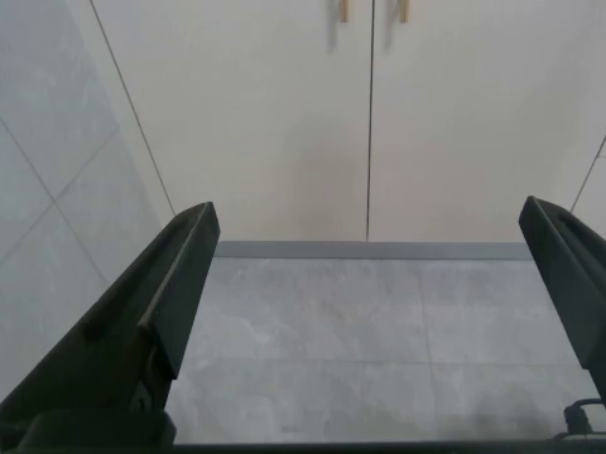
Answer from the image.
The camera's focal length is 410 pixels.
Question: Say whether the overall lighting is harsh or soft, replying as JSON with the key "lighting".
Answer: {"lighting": "soft"}

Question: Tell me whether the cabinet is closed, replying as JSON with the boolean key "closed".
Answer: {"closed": true}

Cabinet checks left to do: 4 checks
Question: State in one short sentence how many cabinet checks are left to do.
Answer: There are 4 checks left to do.

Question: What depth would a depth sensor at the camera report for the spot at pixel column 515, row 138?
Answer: approximately 27.3 in

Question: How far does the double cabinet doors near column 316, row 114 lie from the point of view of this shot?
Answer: approximately 27.9 in

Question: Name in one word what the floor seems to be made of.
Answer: Tile

